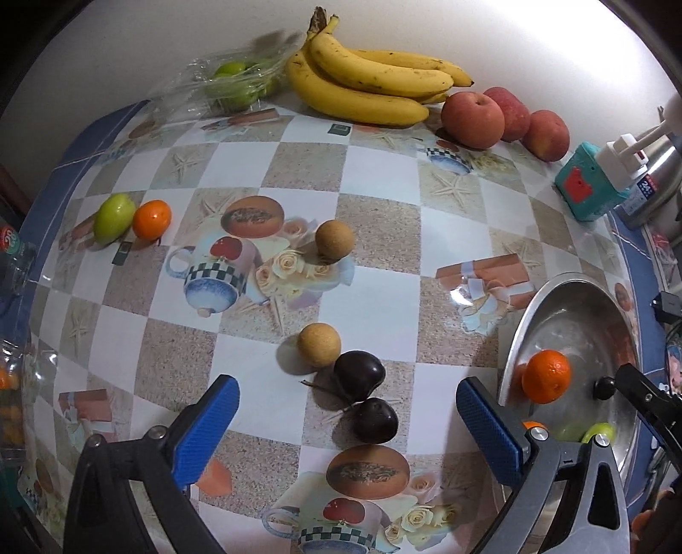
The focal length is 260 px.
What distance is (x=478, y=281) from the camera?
0.18m

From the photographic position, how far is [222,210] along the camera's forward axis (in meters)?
0.19

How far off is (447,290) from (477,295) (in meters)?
0.03

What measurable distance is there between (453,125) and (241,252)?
0.814ft

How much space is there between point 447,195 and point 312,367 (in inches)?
7.12

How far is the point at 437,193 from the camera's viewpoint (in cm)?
20.6

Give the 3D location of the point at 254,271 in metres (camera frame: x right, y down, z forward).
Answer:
(-0.063, -0.020, 0.175)

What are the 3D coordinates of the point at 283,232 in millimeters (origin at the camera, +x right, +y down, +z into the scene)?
(-46, -51, 187)

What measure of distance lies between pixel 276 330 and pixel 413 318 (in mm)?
91

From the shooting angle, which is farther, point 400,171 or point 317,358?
point 400,171

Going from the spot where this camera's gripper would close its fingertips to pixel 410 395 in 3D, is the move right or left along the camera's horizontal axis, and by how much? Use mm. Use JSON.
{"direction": "right", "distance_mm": 42}

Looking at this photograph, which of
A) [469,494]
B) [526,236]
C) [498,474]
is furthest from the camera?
[526,236]

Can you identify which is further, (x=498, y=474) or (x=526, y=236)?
(x=526, y=236)

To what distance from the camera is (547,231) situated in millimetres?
208

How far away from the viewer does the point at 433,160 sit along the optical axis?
220mm

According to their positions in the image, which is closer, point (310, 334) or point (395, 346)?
point (310, 334)

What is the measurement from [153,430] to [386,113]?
300 mm

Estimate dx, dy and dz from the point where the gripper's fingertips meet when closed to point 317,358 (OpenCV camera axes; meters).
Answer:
(-0.015, -0.002, 0.012)

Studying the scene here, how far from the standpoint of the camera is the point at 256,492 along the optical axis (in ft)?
0.42

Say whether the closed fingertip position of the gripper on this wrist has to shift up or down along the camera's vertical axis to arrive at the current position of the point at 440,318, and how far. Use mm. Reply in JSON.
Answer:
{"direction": "up", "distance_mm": 22}

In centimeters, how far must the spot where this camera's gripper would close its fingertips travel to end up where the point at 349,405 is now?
3.8

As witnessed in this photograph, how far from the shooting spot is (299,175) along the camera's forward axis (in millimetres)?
202

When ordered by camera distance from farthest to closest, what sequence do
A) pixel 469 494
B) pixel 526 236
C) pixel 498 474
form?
pixel 526 236 → pixel 469 494 → pixel 498 474

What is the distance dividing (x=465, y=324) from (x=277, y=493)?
0.566ft

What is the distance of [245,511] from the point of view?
0.399ft

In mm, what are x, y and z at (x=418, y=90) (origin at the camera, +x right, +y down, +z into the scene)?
(76, -216, 199)

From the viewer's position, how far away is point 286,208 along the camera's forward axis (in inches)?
7.57
